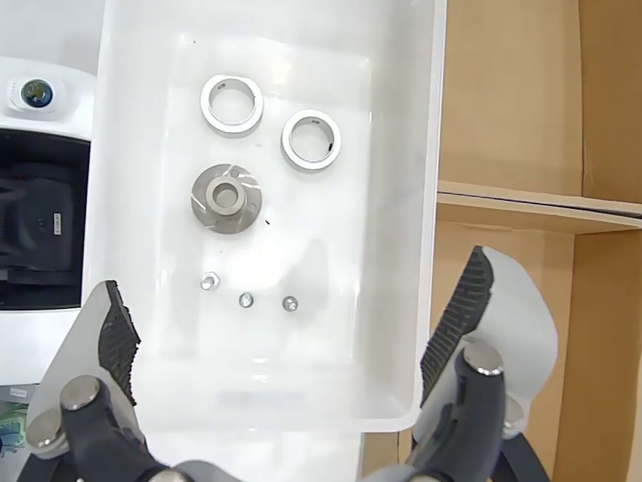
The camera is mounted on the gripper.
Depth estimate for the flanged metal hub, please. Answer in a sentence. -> I'd estimate 27.2 centimetres.
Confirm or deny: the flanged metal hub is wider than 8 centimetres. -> no
